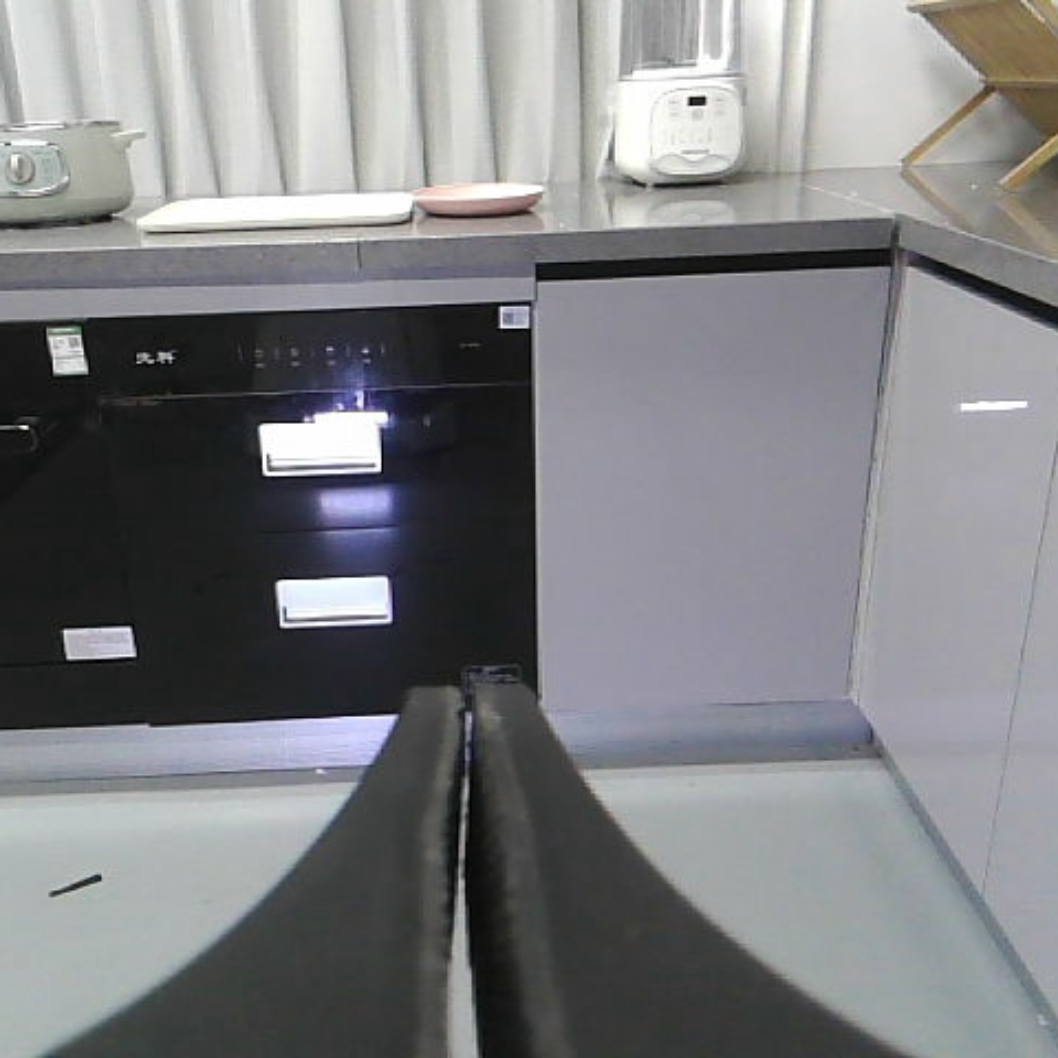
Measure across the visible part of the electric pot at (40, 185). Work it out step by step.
True size: about 13.7 cm
Opposite edges: (37, 121), (42, 222)
Size in pixels = sqrt((42 - 37)^2 + (222 - 121)^2) = 101 px
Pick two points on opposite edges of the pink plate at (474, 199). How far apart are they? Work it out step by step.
True size: about 18.0 cm
Opposite edges: (415, 199), (538, 199)
Size in pixels = 538 - 415 = 123 px
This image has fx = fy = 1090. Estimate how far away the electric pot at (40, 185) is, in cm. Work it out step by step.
Depth = focal length * true size / size in pixels = 1090 * 13.7 / 101 = 147.9 cm
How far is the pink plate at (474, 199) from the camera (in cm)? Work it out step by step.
Depth = focal length * true size / size in pixels = 1090 * 18.0 / 123 = 159.5 cm
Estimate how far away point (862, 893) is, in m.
1.41
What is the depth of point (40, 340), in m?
1.43
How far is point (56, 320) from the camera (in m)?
1.42
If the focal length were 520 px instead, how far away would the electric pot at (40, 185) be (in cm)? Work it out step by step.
Depth = focal length * true size / size in pixels = 520 * 13.7 / 101 = 70.5 cm
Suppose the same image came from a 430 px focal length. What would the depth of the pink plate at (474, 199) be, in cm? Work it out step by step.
Depth = focal length * true size / size in pixels = 430 * 18.0 / 123 = 62.9 cm
